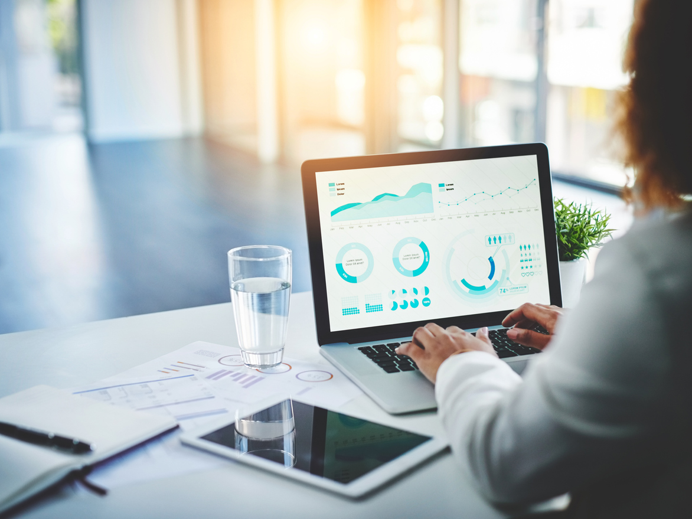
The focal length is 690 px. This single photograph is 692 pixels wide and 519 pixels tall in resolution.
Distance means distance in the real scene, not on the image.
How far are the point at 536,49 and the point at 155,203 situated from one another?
10.7ft

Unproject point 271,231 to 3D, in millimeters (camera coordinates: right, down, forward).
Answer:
(-520, -193, 4825)

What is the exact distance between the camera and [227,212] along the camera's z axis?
5435 millimetres

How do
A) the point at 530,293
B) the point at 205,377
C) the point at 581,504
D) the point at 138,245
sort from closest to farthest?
1. the point at 581,504
2. the point at 205,377
3. the point at 530,293
4. the point at 138,245

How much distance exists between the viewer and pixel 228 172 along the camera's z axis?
7.01 metres

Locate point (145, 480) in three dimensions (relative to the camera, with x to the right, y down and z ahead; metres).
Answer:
(-0.20, 0.22, 0.68)

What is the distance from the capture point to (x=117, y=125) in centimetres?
917

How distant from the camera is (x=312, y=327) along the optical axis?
1.16m

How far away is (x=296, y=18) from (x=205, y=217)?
278cm

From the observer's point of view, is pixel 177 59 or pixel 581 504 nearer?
pixel 581 504

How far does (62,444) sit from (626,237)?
56cm

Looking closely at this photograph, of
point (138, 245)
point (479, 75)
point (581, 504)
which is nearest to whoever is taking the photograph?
point (581, 504)

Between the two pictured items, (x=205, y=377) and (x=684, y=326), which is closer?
(x=684, y=326)

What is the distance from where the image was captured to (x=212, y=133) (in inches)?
377

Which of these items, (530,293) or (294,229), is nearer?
(530,293)

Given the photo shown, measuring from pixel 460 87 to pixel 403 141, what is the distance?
0.94 meters

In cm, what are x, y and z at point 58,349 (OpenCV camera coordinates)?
(-43, 13, 104)

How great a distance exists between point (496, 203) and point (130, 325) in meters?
0.63

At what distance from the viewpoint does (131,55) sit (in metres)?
8.97

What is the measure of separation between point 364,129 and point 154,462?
6417mm

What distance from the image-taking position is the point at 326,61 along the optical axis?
705cm

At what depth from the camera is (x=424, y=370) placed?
846 mm

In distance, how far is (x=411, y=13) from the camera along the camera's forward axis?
6.30m
